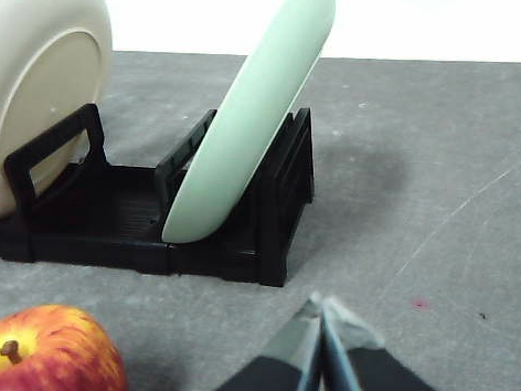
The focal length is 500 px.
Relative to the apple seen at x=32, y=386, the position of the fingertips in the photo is higher.
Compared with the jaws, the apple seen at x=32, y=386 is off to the left.
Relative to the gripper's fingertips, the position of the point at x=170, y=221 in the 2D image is higher.
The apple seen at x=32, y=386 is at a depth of 18.4 cm.
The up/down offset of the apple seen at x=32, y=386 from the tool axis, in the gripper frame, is 5.3 cm down.
